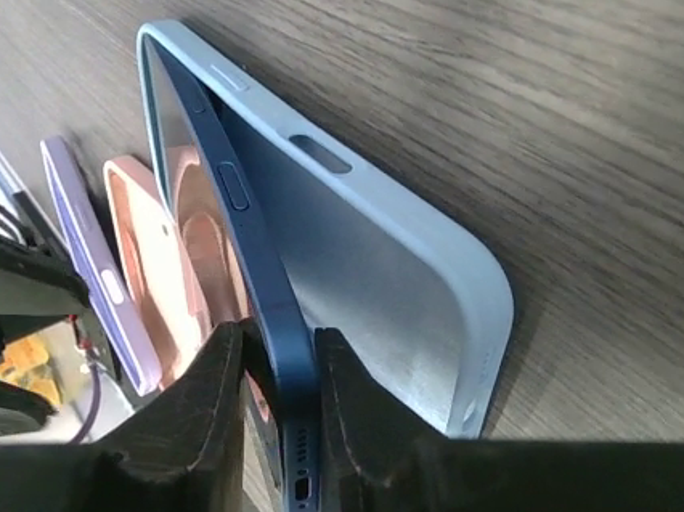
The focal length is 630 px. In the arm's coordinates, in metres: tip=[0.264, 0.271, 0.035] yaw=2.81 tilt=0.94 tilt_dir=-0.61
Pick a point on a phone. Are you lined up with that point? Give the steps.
Phone: at (199, 214)
Spot straight below the gripper: (356, 301)
Offset right in the picture ≈ -0.069 m
Offset up in the picture ≈ -0.007 m, ignoring height (the point only appears above the landing spot because of the viewpoint)
Picture right, in the arm's axes = (cos(yaw), sin(yaw)) = (cos(2.81), sin(2.81)) = (-0.946, 0.326)
Picture up, in the arm's axes = (-sin(yaw), cos(yaw)) = (-0.326, -0.946)
Move = offset right × picture right + offset up × picture up = -0.069 × (-0.946, 0.326) + (-0.007) × (-0.326, -0.946) = (0.068, -0.016) m
New position = tip + move = (0.264, 0.271) + (0.068, -0.016) = (0.332, 0.255) m
Distance to move = √(0.068² + (-0.016)²) = 0.070 m
Lined up (within 0.02 m)? 0.070 ≥ 0.02, so no
